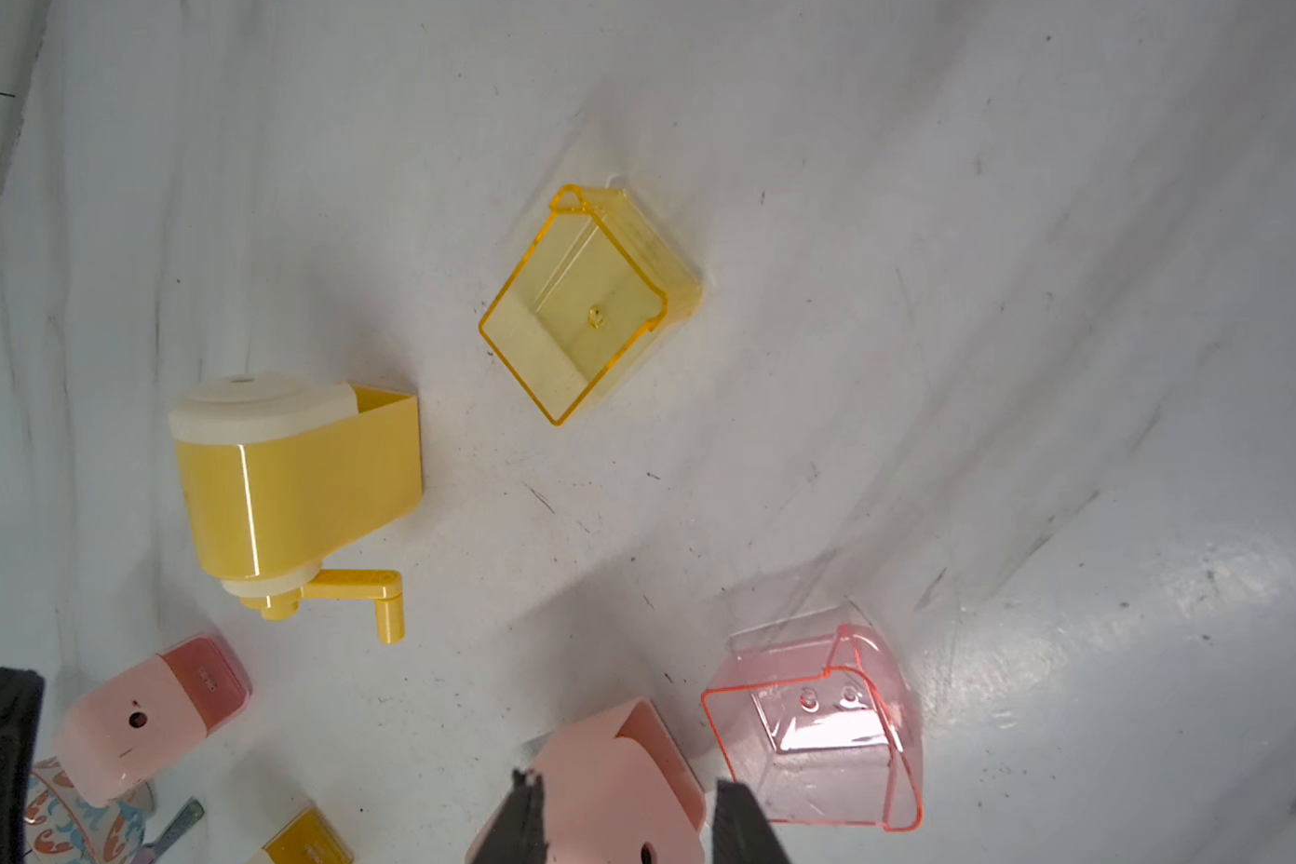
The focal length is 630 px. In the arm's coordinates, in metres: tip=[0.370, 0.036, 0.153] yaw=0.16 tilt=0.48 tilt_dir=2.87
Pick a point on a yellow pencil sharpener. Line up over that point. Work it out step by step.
Yellow pencil sharpener: at (296, 460)
Where the gripper would land: (809, 518)
Error right in the picture ~ -0.169 m
Error up in the picture ~ 0.014 m
Picture right, in the arm's axes = (cos(yaw), sin(yaw)) = (cos(0.16), sin(0.16)) = (0.987, 0.159)
Picture up, in the arm's axes = (-sin(yaw), cos(yaw)) = (-0.159, 0.987)
Move = error right * picture right + error up * picture up = -0.169 * (0.987, 0.159) + 0.014 * (-0.159, 0.987) = (-0.169, -0.013) m
New position = tip + move = (0.370, 0.036) + (-0.169, -0.013) = (0.201, 0.023) m
Distance to move = sqrt((-0.169)**2 + (-0.013)**2) = 0.169 m
Lined up to begin with (within 0.02 m)? 0.169 >= 0.02, so no
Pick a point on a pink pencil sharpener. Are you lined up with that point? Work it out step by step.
Pink pencil sharpener: at (154, 712)
Where the gripper would land: (809, 518)
Error right in the picture ~ -0.342 m
Error up in the picture ~ -0.147 m
Picture right, in the arm's axes = (cos(yaw), sin(yaw)) = (cos(0.16), sin(0.16)) = (0.987, 0.159)
Picture up, in the arm's axes = (-sin(yaw), cos(yaw)) = (-0.159, 0.987)
Move = error right * picture right + error up * picture up = -0.342 * (0.987, 0.159) + (-0.147) * (-0.159, 0.987) = (-0.314, -0.199) m
New position = tip + move = (0.370, 0.036) + (-0.314, -0.199) = (0.056, -0.163) m
Distance to move = sqrt((-0.314)**2 + (-0.199)**2) = 0.372 m
Lined up (within 0.02 m)? 0.372 >= 0.02, so no
